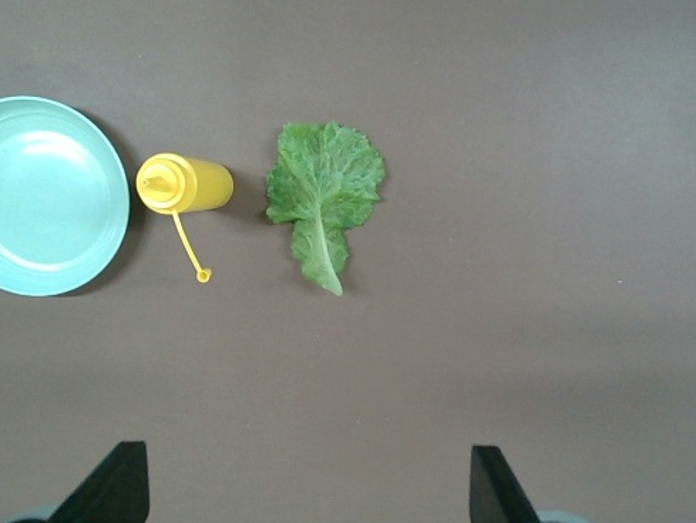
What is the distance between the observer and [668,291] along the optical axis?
573 millimetres

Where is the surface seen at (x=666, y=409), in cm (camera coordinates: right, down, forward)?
(34.5, 16.0, 59.0)

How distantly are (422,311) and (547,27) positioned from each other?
0.310 meters

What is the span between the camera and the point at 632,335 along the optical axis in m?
0.580

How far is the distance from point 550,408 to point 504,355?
0.078 metres

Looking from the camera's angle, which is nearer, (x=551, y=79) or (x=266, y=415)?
(x=551, y=79)

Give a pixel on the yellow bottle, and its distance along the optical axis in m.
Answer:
[184, 183], 0.422 m

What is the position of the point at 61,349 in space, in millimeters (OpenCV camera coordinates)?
(-310, 96, 596)

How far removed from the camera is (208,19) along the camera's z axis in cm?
54.5

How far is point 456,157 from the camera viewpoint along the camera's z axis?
55.9cm

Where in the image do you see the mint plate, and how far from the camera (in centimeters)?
(32, 194), 56.7 centimeters

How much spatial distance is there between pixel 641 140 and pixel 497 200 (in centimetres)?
15.6

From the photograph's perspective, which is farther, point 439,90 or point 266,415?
point 266,415

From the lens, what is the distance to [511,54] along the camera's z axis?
543mm

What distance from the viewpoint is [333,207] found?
0.552 metres

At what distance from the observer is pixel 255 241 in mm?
575

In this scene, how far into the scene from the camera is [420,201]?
22.27 inches

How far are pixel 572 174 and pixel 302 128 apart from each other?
27.8cm
